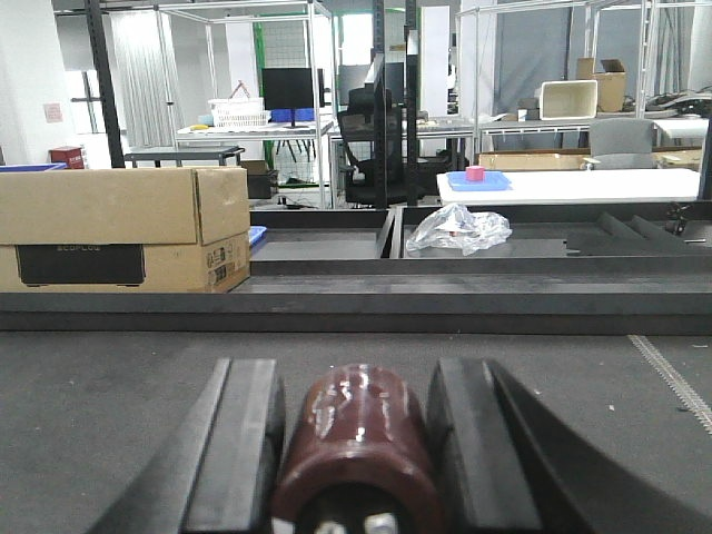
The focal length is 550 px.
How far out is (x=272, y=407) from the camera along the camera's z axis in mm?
95

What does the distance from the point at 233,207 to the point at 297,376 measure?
0.403 metres

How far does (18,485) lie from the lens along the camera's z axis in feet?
2.079

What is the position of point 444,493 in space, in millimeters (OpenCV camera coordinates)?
(14, 37, 85)

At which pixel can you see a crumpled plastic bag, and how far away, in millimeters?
(458, 228), 1562 millimeters

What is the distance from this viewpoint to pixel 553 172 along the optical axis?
226.1cm

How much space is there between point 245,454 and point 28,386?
0.908 meters

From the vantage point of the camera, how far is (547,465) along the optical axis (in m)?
0.076

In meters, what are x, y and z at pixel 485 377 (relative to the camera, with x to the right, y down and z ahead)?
(0.024, 0.024, 0.102)

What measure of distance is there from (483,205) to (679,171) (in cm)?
95.1

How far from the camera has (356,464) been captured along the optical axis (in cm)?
8.5

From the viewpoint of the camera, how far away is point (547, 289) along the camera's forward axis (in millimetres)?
1048

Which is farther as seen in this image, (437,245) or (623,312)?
(437,245)

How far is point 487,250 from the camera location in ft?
4.968

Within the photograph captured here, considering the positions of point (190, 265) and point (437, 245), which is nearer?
point (190, 265)

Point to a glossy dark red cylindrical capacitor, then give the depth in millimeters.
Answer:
[357, 428], 92 millimeters

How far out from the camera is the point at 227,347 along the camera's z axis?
3.025ft

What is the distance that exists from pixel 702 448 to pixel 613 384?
0.144m

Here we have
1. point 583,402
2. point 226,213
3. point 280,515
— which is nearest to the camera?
point 280,515
